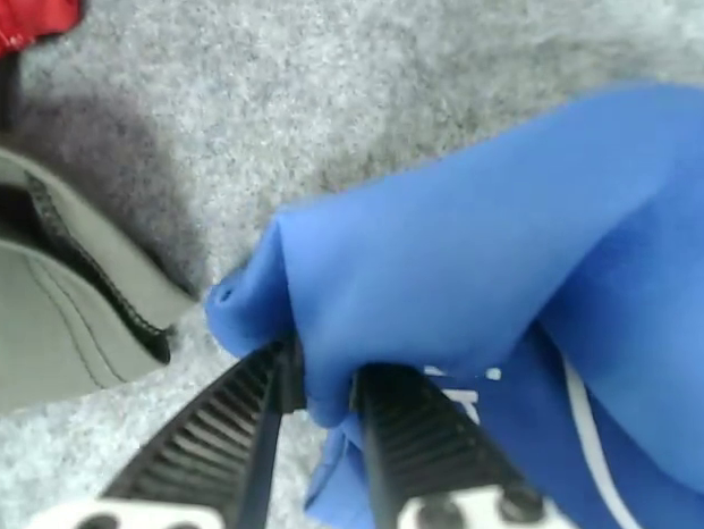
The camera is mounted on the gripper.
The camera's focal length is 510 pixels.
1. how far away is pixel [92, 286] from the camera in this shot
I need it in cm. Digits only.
12.1
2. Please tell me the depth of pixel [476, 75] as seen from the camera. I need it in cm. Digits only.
13.8
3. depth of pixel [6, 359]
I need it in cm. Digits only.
13.6
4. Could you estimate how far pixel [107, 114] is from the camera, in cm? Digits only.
14.6
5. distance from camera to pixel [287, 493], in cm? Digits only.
13.9
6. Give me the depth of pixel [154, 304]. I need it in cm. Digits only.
12.7
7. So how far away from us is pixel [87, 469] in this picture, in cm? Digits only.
14.4
